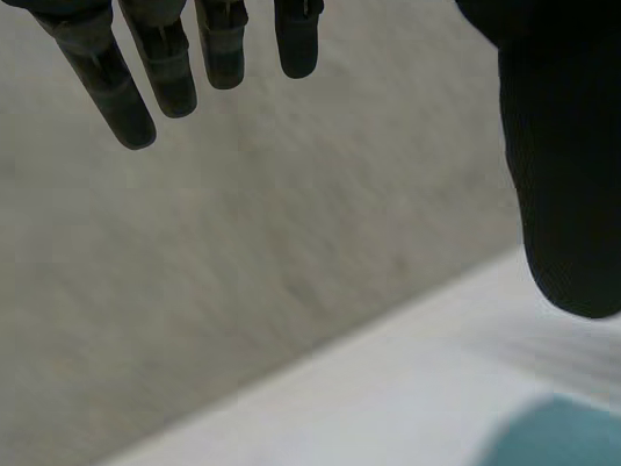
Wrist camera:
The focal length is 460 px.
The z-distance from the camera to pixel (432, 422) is 46.1 centimetres.
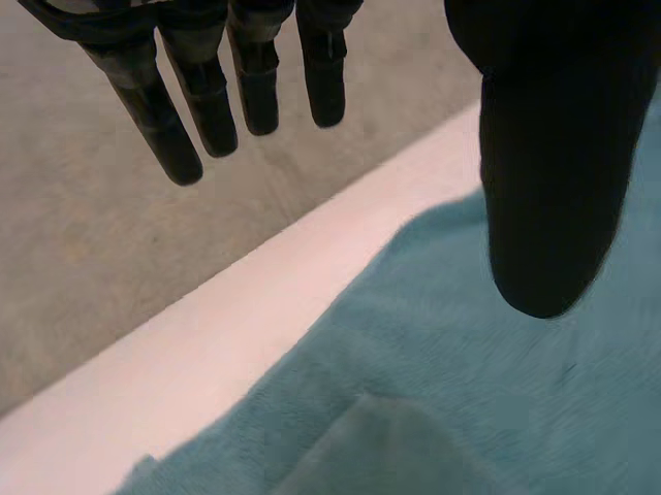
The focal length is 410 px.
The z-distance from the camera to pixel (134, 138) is 58.3 centimetres.
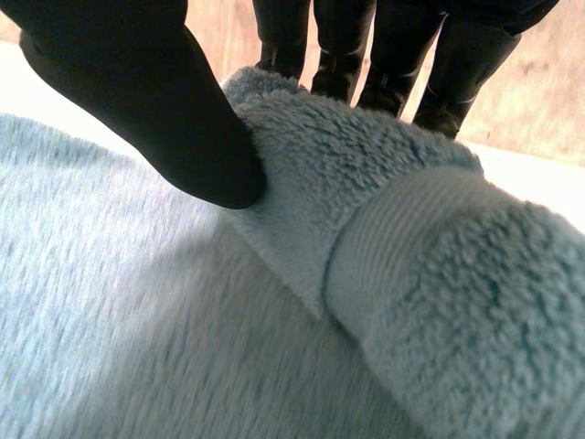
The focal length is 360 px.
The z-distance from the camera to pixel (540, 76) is 44.7 centimetres.
